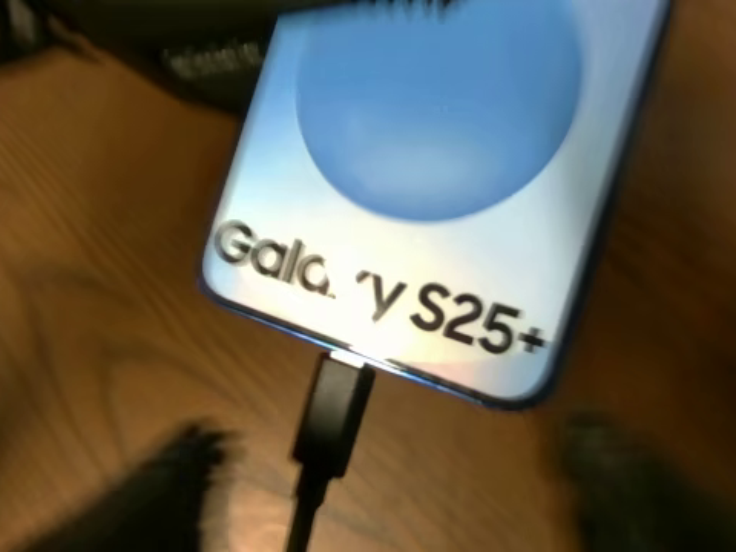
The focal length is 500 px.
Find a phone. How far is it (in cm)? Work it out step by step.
Pixel: (414, 201)
Edge pixels: (251, 105), (606, 211)
Size in the image = √((606 - 251)² + (211 - 105)²) = 370 px
Real size ≈ 6.9 cm
Depth = focal length × real size / size in the image = 500 × 6.9 / 370 = 9.3 cm
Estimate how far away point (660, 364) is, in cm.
26.6
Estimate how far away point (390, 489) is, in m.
0.263
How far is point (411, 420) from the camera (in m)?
0.275
